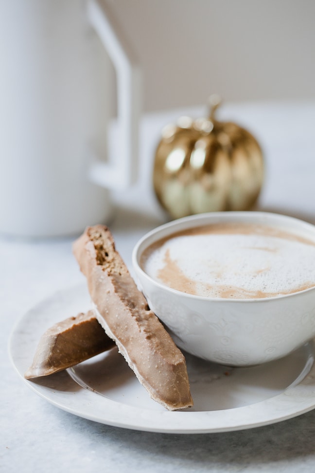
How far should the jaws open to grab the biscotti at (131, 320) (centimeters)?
2.5 cm
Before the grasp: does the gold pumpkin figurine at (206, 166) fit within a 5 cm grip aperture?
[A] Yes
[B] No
B
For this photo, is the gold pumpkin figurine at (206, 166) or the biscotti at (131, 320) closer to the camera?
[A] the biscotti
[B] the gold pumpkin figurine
A
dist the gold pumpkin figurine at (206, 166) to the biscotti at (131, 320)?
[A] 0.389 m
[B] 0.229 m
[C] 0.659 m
B
